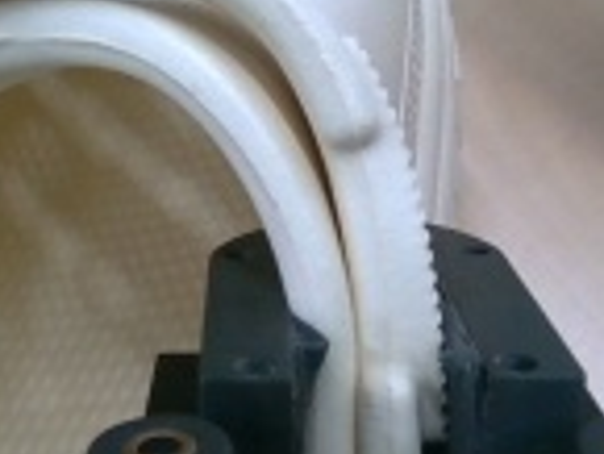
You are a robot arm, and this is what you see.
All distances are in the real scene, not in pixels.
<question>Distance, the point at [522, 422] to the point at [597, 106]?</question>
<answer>7.3 in.</answer>
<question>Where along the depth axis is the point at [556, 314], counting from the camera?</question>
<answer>8.7 in.</answer>
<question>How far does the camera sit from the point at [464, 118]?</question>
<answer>9.8 in.</answer>
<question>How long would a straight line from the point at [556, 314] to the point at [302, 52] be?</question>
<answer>6.0 in.</answer>
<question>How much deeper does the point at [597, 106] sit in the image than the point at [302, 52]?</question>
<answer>6.2 in.</answer>
